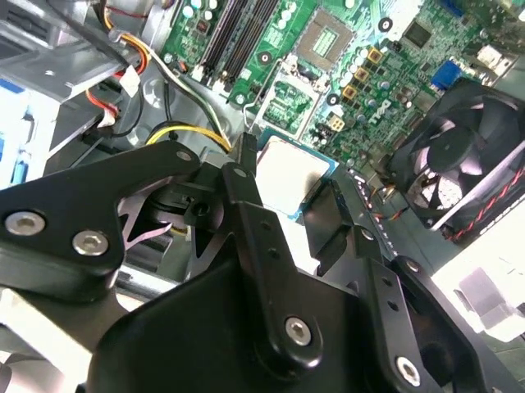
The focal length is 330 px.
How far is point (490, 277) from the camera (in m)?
0.326
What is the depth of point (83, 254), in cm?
6.2
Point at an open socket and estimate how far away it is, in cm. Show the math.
Position in the image: (332, 36)
Edge pixels: (306, 30), (343, 52)
Span in the image = sqrt((343 - 306)^2 + (52 - 30)^2) = 43 px
Physical span ≈ 3.8 cm
Depth = focal length * physical span / span in the image = 330 * 3.8 / 43 = 29.2 cm
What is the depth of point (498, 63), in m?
0.265
